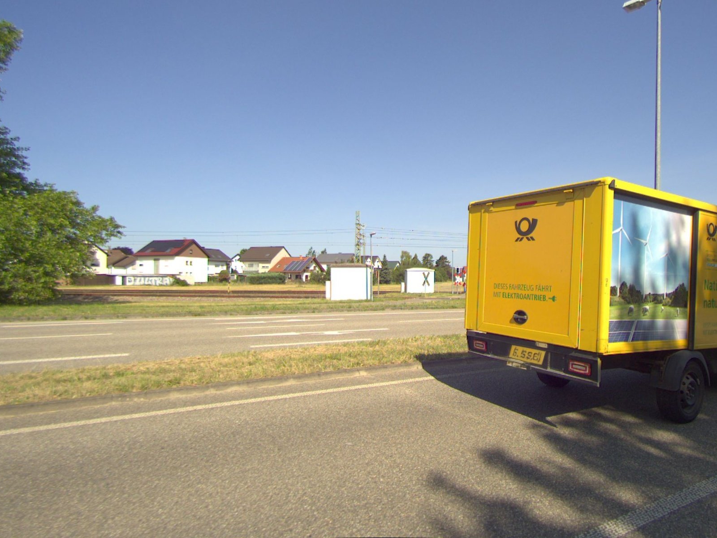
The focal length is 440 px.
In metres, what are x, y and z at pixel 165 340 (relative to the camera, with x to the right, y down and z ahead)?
(-4.49, 1.62, 10.63)

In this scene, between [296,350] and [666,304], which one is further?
[296,350]

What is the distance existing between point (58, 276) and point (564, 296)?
29.7 m

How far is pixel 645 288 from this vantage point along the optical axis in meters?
3.99

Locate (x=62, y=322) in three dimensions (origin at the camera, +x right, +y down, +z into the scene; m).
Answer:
(-9.56, 1.67, 14.97)

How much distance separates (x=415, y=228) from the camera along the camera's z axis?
423 cm

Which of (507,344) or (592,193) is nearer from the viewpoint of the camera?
(507,344)

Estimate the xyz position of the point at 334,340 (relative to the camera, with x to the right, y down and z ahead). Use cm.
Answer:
(-57, 166, 1081)

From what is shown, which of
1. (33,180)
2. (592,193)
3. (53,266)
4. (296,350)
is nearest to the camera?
(592,193)

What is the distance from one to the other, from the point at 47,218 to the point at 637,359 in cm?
3047

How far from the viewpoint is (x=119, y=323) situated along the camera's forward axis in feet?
47.4

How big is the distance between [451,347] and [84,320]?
52.1 feet

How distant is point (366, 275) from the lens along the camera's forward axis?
31534 millimetres

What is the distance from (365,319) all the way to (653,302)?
11.8 meters

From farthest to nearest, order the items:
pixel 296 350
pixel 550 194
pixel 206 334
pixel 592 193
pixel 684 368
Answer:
1. pixel 206 334
2. pixel 296 350
3. pixel 684 368
4. pixel 592 193
5. pixel 550 194

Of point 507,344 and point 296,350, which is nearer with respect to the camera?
point 507,344

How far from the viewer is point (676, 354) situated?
4915 mm

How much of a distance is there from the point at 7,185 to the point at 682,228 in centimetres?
3257

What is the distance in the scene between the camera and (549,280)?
343cm

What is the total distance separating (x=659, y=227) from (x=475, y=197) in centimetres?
206

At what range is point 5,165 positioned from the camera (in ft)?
90.6

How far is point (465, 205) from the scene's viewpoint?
361cm

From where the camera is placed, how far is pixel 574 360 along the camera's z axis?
4015 mm
